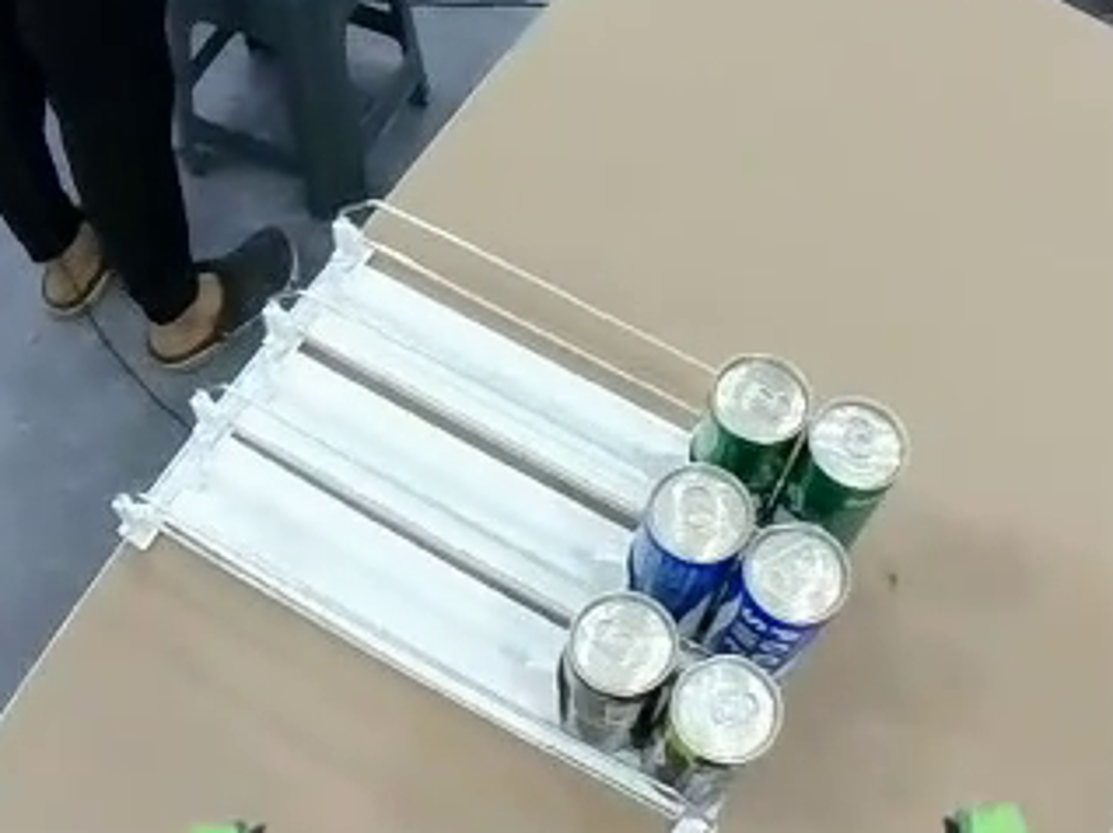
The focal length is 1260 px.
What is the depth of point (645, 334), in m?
0.804
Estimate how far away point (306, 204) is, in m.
1.922
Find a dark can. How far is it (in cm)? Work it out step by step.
Position in the image: (796, 575)
Edge pixels: (735, 577), (832, 616)
Span in the image = √((832 - 735)² + (616 - 577)²) = 105 px
Physical span ≈ 5.0 cm
Depth = focal length · physical span / span in the image = 1260 · 5.0 / 105 = 60.0 cm
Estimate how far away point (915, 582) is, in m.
0.748
